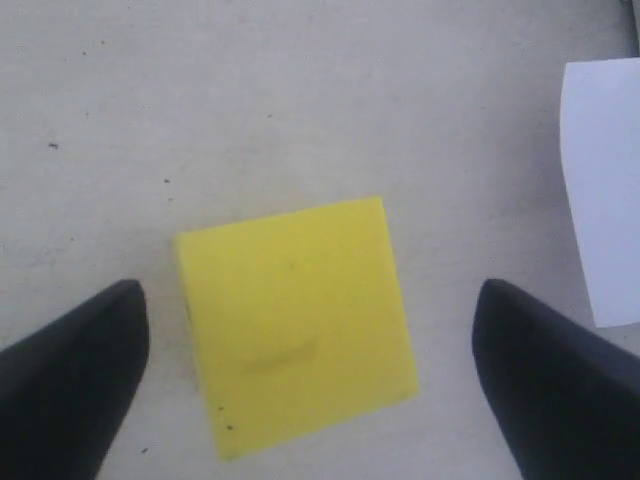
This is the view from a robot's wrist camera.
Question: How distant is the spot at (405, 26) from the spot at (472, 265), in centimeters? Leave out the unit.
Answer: 11.2

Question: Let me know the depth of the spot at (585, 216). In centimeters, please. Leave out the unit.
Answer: 20.0

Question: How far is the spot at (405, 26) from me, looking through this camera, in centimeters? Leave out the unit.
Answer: 21.8

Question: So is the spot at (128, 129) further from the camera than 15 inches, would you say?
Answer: No

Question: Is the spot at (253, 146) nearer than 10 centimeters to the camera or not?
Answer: No

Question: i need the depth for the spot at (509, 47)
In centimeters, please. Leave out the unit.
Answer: 23.3

